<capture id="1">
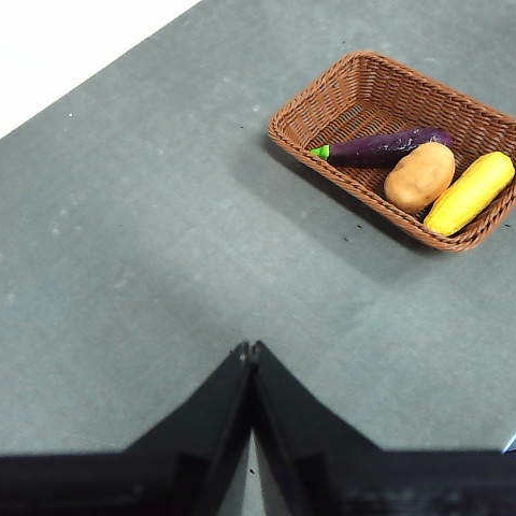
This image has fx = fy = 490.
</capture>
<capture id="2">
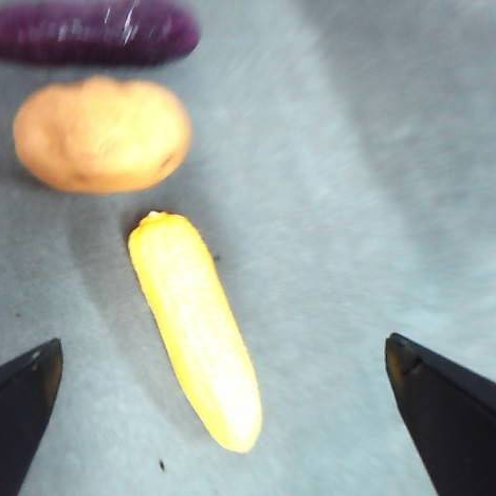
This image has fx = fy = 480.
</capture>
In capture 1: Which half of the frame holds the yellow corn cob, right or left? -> right
